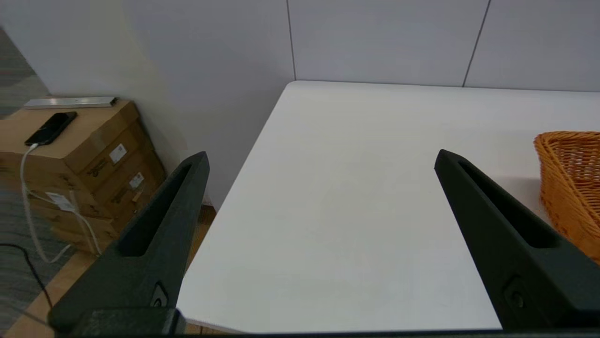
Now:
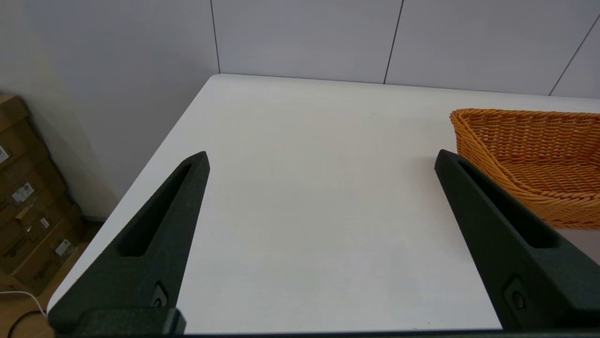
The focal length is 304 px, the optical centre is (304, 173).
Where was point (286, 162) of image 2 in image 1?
[357, 179]
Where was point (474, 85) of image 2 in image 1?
[575, 84]
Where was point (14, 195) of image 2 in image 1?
[130, 182]
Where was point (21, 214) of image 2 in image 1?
[136, 197]
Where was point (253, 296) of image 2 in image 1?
[326, 312]
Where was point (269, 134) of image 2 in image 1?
[341, 148]
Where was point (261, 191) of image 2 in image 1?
[333, 210]
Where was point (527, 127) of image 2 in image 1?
out of view
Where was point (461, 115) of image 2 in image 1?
[548, 141]
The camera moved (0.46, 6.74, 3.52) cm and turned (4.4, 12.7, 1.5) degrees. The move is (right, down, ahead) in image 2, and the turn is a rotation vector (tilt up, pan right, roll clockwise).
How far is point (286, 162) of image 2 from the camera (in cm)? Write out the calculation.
Same point in image 1: (357, 179)
Lens distortion: small
Without the rotation = (357, 179) rotated by (-4.4, -12.7, -1.5) degrees = (290, 202)
Disparity in y = 202 - 162 = 40 px
Pixels from centre = 202 - 173 = 29 px
Depth = (focal length × move down - pixels from centre × move ahead) / disparity = (304 × 6.74 - 29 × 3.52) / 40 = (2048.96 - 102.08) / 40 = 1946.88 / 40 = 48.7 cm
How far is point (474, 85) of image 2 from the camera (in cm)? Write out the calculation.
Same point in image 1: (575, 84)
Lens distortion: small
Without the rotation = (575, 84) rotated by (-4.4, -12.7, -1.5) degrees = (468, 115)
Disparity in y = 115 - 85 = 30 px
Pixels from centre = 115 - 173 = -58 px
Depth = (focal length × move down - pixels from centre × move ahead) / disparity = (304 × 6.74 - (-58) × 3.52) / 30 = (2048.96 - (-204.16)) / 30 = 2253.12 / 30 = 75.1 cm
